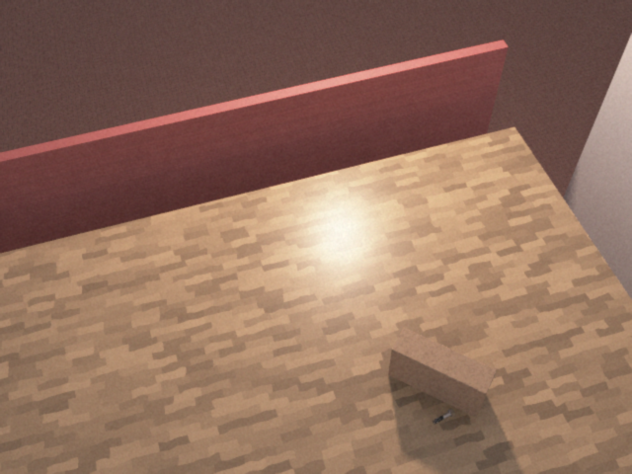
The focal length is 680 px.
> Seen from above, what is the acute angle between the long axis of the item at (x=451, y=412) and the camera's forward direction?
roughly 64 degrees
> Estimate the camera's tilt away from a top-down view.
roughly 36 degrees
